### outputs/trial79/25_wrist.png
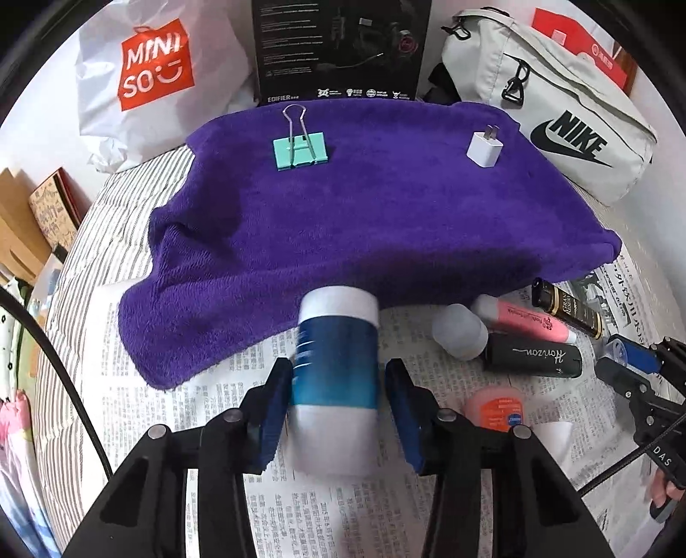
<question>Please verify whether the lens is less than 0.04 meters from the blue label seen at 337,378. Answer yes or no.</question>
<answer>no</answer>
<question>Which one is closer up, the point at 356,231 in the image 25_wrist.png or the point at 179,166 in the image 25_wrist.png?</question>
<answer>the point at 356,231 in the image 25_wrist.png</answer>
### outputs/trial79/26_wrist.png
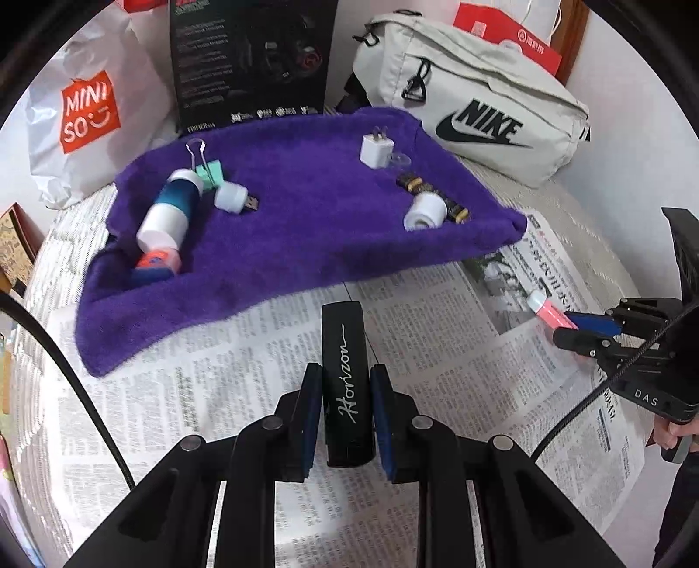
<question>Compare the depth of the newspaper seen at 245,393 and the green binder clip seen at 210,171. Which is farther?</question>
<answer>the green binder clip</answer>
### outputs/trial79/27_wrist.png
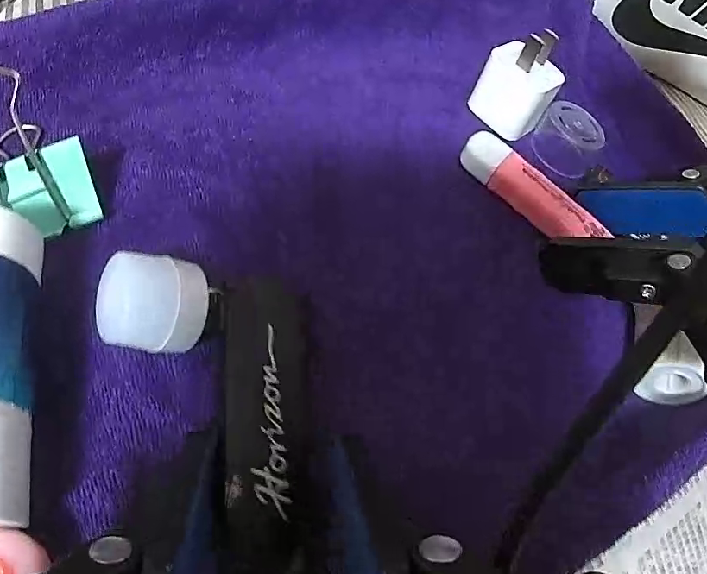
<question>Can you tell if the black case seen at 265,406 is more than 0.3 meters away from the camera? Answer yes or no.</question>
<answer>no</answer>
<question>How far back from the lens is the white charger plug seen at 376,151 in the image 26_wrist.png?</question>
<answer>0.243 meters</answer>
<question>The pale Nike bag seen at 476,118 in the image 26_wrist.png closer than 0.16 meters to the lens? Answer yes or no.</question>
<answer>no</answer>
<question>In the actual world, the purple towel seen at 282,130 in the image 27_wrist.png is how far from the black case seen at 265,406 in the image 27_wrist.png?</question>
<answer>0.101 meters</answer>
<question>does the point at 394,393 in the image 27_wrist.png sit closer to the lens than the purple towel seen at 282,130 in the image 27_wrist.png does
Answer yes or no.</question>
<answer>yes</answer>
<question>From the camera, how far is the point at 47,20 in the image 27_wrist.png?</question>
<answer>0.143 meters</answer>
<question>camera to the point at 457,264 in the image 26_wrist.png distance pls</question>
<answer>0.208 meters</answer>
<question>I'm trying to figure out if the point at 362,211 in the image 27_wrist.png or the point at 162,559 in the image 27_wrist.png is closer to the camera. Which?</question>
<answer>the point at 162,559 in the image 27_wrist.png</answer>
